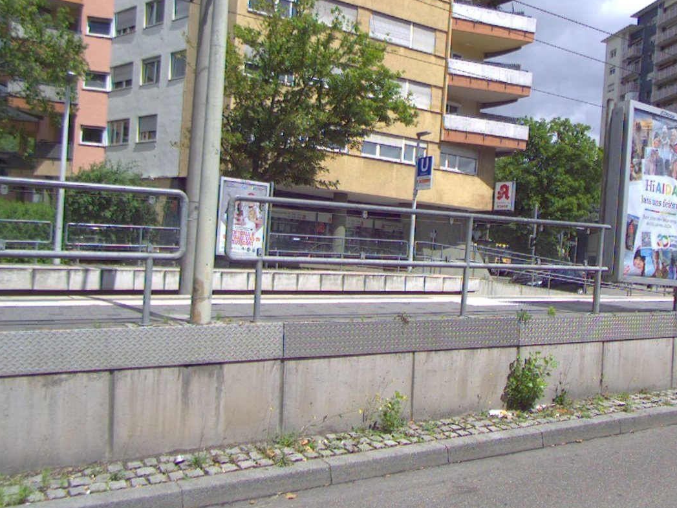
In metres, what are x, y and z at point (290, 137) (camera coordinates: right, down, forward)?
(-1.80, -4.14, 23.74)

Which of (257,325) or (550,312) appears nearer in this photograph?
(257,325)

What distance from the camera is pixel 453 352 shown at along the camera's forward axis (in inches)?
217

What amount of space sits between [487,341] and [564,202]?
35.8 meters

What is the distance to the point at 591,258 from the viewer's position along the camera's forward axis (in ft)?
21.6

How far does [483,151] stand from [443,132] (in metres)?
2.92

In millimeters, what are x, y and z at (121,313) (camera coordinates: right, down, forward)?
(-1615, 426, 4797)

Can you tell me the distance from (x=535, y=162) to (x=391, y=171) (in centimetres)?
1548

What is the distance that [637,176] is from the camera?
679 centimetres

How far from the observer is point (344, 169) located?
3051 cm

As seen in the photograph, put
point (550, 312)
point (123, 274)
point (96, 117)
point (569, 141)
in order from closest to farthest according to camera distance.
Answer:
point (550, 312) < point (123, 274) < point (96, 117) < point (569, 141)

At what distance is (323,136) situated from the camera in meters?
27.0

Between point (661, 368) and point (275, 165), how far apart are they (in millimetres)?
20321

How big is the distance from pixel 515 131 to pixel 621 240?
93.2 feet

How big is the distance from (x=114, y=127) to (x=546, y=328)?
108 ft

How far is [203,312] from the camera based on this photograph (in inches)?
182

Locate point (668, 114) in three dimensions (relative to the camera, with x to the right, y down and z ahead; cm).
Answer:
(371, -150, 707)

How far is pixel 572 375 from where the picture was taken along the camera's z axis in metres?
6.30

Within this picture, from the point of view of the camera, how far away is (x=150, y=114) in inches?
1242

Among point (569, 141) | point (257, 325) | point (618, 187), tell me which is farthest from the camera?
point (569, 141)

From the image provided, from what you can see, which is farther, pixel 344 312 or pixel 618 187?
pixel 618 187

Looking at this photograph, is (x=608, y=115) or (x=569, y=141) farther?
(x=569, y=141)

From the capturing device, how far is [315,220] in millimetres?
34307
